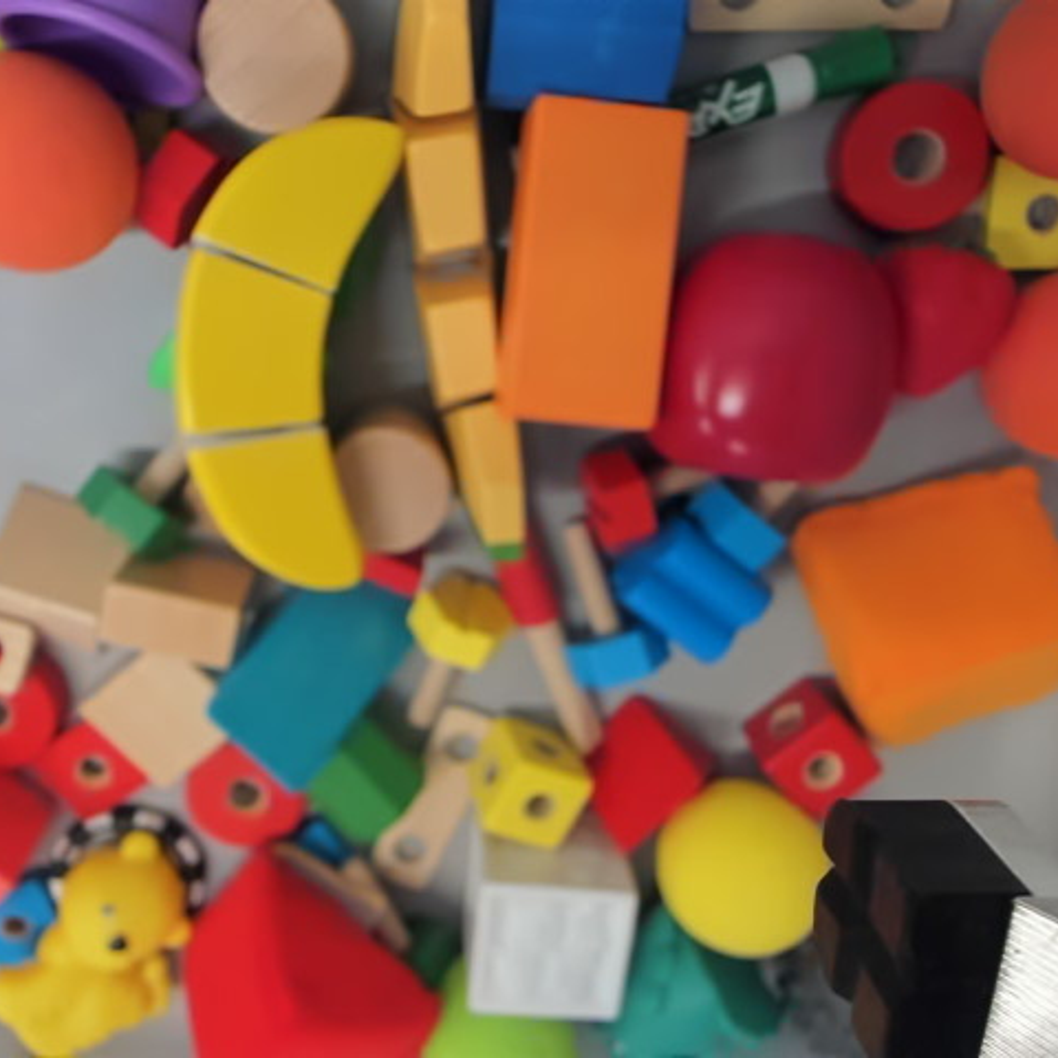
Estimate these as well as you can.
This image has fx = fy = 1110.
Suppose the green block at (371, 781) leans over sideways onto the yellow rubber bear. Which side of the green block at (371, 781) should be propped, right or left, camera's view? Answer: left
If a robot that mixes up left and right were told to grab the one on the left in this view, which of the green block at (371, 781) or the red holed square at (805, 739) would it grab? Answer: the red holed square
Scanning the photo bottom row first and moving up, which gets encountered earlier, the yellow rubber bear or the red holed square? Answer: the yellow rubber bear
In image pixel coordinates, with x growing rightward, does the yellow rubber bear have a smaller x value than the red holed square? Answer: yes
